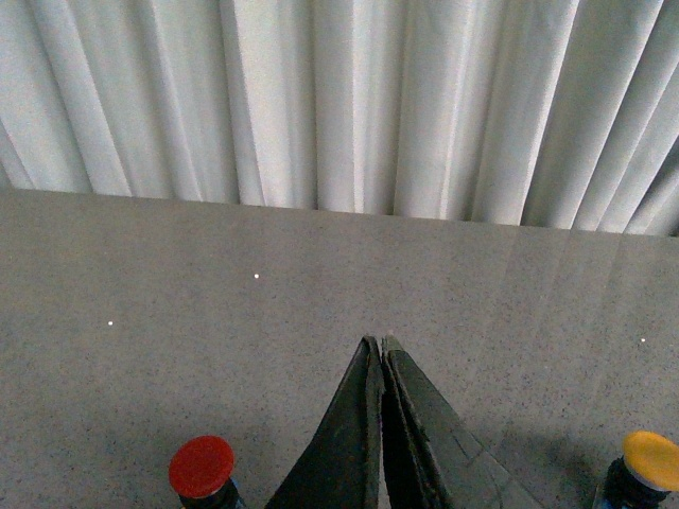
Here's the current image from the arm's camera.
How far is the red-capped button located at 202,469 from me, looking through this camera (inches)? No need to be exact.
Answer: 9 in.
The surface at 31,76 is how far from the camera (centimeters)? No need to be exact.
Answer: 64 cm.
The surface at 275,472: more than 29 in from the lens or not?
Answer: No.
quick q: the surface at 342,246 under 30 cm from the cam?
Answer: No.
